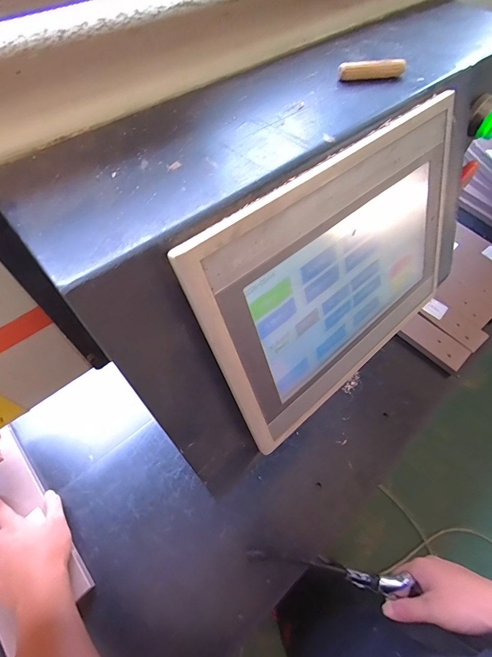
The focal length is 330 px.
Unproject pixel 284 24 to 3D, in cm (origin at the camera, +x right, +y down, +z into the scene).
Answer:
(2.6, -20.2, 22.2)

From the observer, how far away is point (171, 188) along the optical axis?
14.5 cm

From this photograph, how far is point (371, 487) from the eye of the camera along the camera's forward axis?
1.741 ft

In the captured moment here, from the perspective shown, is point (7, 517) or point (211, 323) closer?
point (211, 323)

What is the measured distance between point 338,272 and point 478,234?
0.824 meters

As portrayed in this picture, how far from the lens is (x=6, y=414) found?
265 millimetres

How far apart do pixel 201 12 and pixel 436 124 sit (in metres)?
0.170

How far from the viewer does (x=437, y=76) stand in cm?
20.0

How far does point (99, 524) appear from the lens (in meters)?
0.493

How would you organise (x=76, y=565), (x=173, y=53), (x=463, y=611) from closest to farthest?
(x=173, y=53) → (x=463, y=611) → (x=76, y=565)

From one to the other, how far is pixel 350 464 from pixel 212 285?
1.655ft

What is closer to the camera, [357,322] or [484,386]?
[357,322]

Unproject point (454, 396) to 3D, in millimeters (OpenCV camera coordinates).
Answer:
(934, 302, 1494)

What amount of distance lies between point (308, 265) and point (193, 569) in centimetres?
49.1

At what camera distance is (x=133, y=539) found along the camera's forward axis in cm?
48.7

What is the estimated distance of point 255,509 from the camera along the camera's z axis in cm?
51.4

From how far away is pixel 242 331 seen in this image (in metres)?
0.165

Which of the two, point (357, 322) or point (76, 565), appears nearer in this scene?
point (357, 322)

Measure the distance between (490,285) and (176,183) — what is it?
811mm

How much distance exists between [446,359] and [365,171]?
0.572m

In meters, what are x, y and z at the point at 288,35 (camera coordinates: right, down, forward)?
(0.028, -0.190, 0.217)

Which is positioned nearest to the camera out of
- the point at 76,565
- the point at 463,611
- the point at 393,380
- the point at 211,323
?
the point at 211,323

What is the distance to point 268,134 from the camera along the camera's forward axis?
0.166 metres
